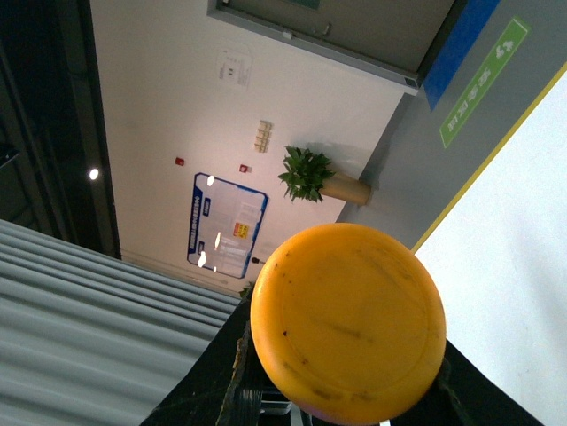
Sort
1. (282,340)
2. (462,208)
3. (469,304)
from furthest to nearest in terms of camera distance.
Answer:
(462,208) > (469,304) > (282,340)

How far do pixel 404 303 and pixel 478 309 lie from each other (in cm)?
39.4

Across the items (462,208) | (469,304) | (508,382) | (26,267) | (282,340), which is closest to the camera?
(282,340)

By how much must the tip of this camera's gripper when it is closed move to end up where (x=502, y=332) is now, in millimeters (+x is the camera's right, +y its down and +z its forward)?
(212, 93, 252)

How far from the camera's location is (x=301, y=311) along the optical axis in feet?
0.213

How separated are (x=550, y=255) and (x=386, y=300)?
0.343 meters

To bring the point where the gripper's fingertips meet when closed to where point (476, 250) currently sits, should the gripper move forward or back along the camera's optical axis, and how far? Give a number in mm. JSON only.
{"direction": "forward", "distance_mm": 337}

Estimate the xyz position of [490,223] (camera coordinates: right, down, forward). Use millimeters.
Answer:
(251, 7, 427)

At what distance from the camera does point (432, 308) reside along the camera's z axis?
0.068 meters

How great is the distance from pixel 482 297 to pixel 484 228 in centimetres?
8.9

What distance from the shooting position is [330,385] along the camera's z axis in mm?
61

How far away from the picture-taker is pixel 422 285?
0.226ft

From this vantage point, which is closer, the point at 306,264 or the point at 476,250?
the point at 306,264

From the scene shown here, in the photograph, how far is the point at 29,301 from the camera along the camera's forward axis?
1548 millimetres

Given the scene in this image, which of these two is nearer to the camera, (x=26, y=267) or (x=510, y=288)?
(x=510, y=288)

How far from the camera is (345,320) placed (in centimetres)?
6.5

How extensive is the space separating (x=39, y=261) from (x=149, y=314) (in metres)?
0.597

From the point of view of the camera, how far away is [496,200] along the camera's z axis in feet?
1.408

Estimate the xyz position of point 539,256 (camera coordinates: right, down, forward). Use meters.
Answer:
(0.246, 0.037, 0.337)

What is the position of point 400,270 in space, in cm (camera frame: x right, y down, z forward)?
(2.3, 1.0, 6.9)

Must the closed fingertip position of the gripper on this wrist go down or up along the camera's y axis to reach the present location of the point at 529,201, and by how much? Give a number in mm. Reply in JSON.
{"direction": "up", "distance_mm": 39}

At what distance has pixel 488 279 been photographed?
398 mm

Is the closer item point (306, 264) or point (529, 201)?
point (306, 264)

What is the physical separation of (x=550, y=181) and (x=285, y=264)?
39.2 cm

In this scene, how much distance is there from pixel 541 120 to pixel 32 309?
185.8cm

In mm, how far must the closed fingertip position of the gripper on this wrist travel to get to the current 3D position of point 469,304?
387

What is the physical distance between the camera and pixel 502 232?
399 mm
